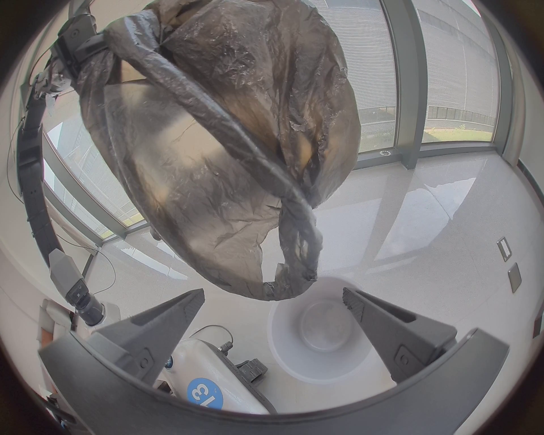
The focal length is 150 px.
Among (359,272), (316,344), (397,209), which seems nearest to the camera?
(316,344)

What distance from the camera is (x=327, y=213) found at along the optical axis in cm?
68.0

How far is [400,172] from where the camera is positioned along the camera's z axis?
0.66 metres

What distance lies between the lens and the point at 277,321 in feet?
0.91

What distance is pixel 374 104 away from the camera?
54.6cm

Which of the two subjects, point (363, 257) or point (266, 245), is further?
point (266, 245)

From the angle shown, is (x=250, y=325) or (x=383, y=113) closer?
(x=250, y=325)

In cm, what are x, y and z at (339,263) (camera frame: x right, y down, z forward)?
(25.6, 17.3, 51.1)

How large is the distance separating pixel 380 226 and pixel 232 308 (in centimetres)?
71.1

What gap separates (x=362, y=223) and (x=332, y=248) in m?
0.18

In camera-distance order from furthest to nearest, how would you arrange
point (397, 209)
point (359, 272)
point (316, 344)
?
point (397, 209) > point (359, 272) > point (316, 344)

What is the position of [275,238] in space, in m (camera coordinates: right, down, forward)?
(0.020, 0.097, 0.688)

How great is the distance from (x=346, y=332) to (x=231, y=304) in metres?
0.44

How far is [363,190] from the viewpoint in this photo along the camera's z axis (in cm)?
68.6

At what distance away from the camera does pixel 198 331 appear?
19.39 inches

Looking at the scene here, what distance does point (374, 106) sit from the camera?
552 millimetres

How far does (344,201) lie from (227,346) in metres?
0.79

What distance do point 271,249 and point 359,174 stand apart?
666 mm

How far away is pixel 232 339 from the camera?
410 millimetres

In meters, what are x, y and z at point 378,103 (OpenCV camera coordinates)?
(0.564, -0.609, 0.535)

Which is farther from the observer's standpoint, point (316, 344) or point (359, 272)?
point (359, 272)

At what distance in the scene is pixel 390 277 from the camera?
0.40 meters

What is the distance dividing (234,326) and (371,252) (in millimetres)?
601
